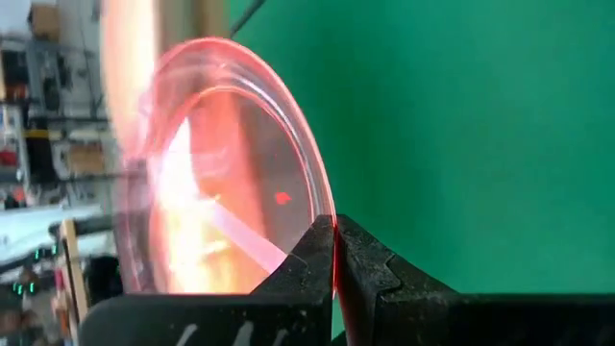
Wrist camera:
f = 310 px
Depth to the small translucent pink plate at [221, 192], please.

Approximately 16.7 cm

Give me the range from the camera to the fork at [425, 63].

Not visible

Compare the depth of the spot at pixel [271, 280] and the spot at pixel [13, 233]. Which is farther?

The spot at pixel [13, 233]

